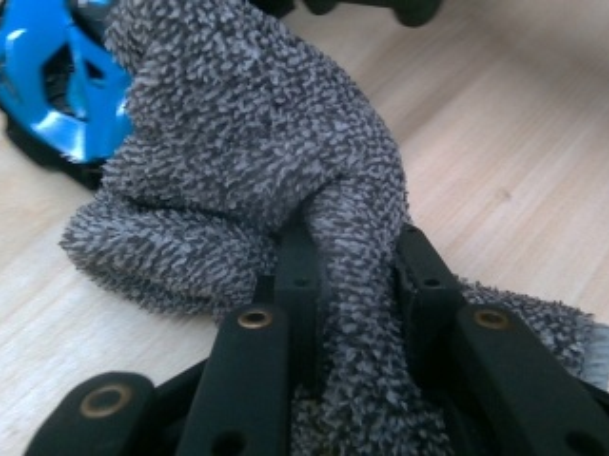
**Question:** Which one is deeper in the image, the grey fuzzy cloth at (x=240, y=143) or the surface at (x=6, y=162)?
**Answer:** Of the two, the surface at (x=6, y=162) and the grey fuzzy cloth at (x=240, y=143), the farther is the surface at (x=6, y=162).

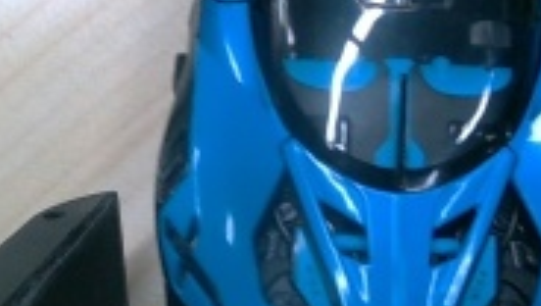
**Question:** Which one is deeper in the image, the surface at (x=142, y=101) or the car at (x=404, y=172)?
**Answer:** Of the two, the car at (x=404, y=172) and the surface at (x=142, y=101), the farther is the surface at (x=142, y=101).

